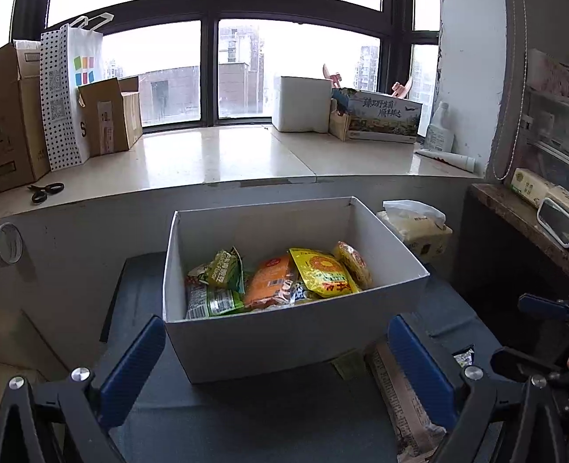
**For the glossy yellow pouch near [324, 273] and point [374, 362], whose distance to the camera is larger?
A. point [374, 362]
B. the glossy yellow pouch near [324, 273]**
B

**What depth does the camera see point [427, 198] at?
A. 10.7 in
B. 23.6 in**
B

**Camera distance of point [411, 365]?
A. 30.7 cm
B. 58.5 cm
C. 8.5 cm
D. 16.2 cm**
C

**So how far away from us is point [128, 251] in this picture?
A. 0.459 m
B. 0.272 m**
A

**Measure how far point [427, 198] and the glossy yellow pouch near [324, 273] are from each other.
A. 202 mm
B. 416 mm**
B

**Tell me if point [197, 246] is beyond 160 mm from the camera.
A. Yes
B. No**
A

